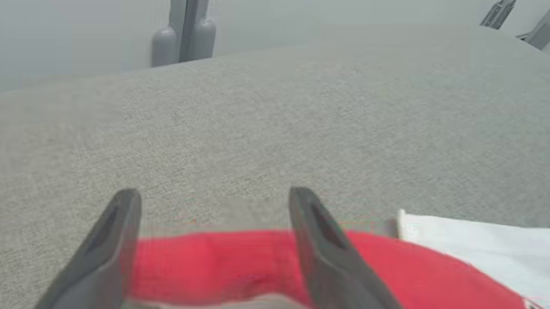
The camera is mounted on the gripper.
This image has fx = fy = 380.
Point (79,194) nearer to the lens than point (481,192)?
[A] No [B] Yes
[B]
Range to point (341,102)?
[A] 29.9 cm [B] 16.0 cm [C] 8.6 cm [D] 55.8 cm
[A]
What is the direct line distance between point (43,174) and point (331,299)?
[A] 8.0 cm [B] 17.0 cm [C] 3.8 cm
[B]
